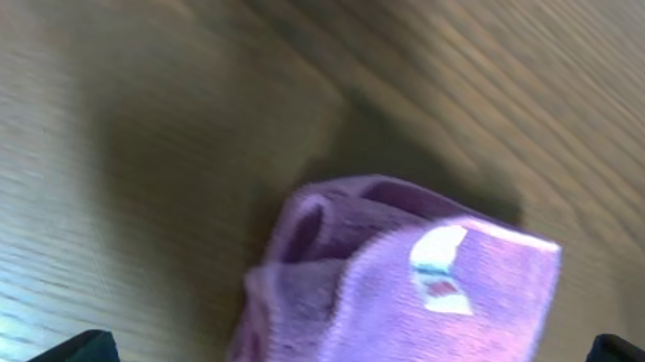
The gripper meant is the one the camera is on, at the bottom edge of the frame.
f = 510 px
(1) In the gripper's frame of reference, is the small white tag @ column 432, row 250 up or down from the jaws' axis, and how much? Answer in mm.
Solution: 35 mm down
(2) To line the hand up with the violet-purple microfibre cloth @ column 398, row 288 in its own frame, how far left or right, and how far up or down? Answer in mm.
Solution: 20 mm to the right and 43 mm down
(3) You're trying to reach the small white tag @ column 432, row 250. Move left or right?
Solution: right
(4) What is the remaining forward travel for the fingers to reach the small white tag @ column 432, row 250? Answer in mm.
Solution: 88 mm
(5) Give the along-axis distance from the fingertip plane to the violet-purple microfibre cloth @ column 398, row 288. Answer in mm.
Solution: 76 mm
